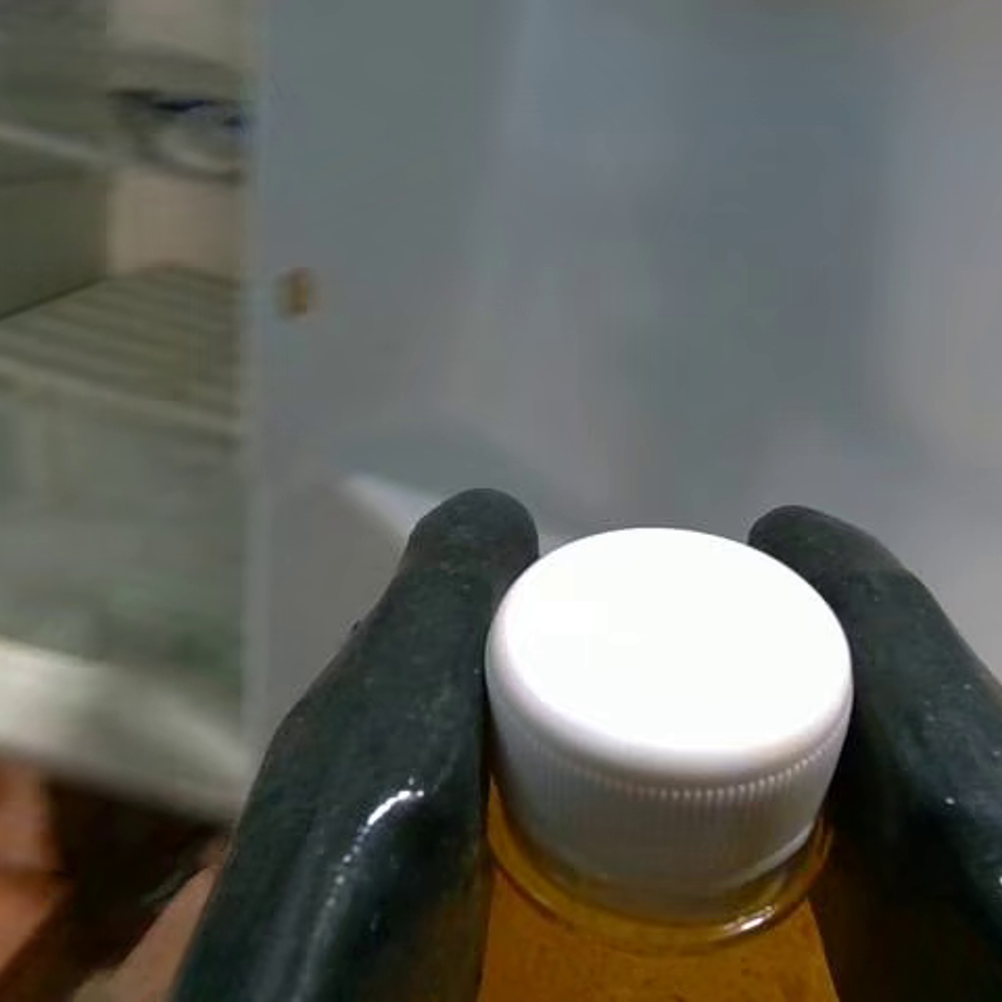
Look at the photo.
i wonder if the white cap is wider than 1cm
Answer: yep
Say the depth of the white cap.
Answer: 6cm
